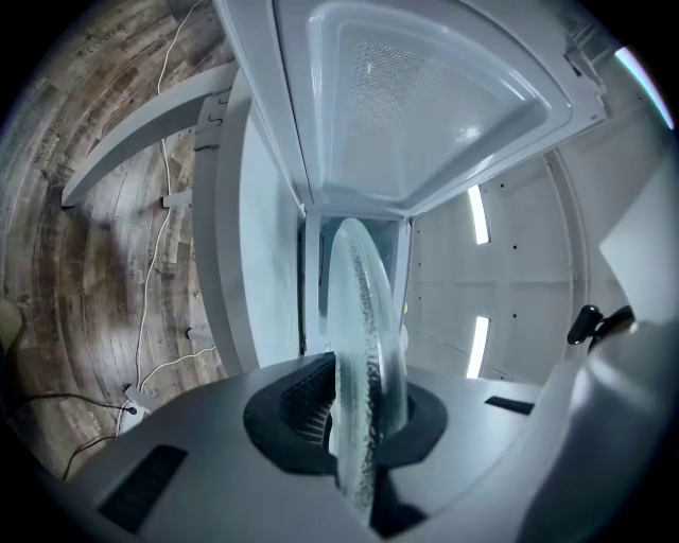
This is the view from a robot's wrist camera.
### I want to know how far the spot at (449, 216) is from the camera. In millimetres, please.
Depth: 3324 millimetres.

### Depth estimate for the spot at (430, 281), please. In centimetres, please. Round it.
I'd say 406 centimetres.

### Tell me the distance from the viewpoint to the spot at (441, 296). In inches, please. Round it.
140 inches or so.

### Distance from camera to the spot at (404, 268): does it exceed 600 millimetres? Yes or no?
No.

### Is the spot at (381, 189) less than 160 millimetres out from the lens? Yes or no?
No.

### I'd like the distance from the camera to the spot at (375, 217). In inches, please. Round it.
Around 13 inches.

